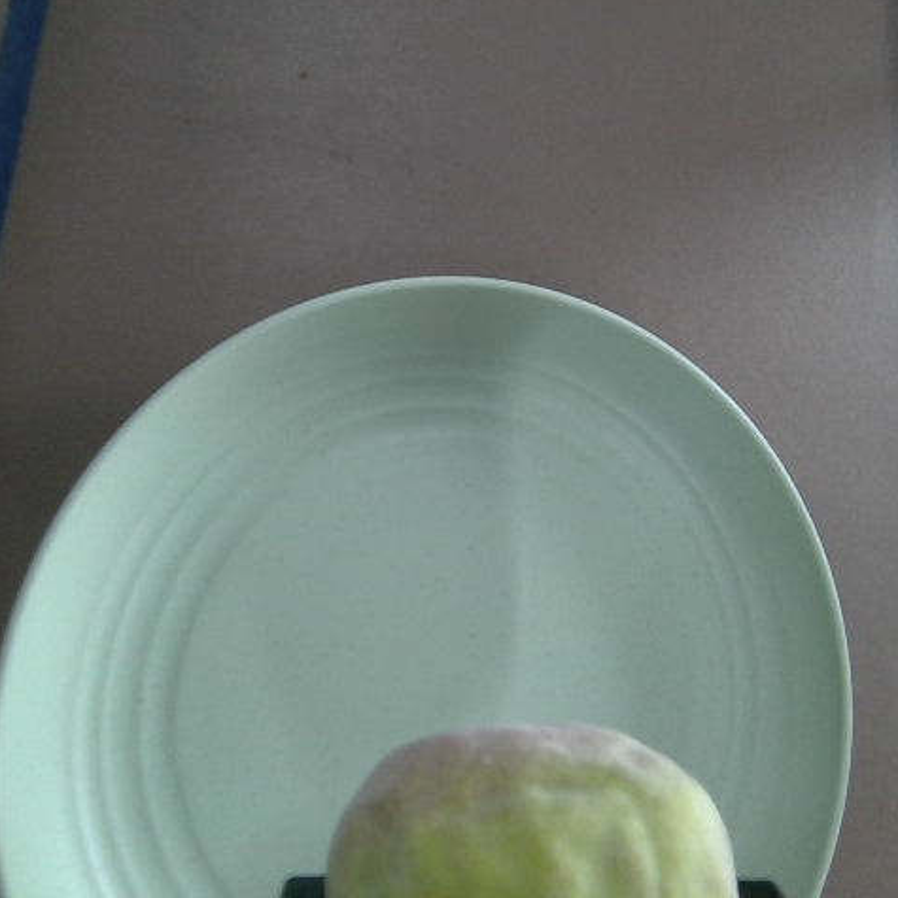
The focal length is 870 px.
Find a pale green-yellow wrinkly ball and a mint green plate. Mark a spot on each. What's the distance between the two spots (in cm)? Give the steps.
Pale green-yellow wrinkly ball: at (526, 815), depth ≈ 16.6 cm
Mint green plate: at (413, 541), depth ≈ 24.7 cm
Offset in the image plane ≈ 5.0 cm
Depth offset = 24.7 − 16.6 = 8.1 cm
Distance = √(offset in the image plane² + depth offset²) = √(5.0² + 8.1²) = 9.5 cm
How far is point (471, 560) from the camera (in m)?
0.252
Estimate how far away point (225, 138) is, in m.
0.252
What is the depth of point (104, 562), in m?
0.207
